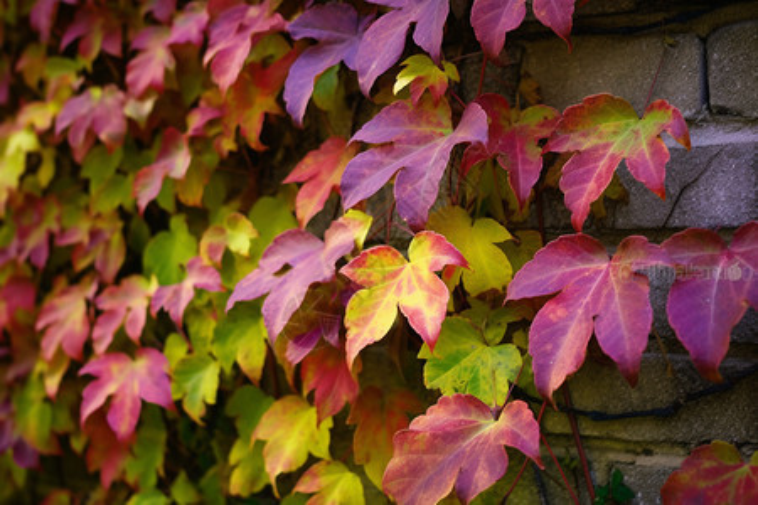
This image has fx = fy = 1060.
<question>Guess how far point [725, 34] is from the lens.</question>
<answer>87.2 cm</answer>
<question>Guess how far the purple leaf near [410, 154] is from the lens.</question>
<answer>87.3 cm</answer>
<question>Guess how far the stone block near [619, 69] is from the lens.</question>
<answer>91.1 cm</answer>
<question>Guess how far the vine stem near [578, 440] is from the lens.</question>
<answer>92.2 cm</answer>
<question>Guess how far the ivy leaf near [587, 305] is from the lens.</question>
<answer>79.3 cm</answer>
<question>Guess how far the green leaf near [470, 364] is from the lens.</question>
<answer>89.1 cm</answer>
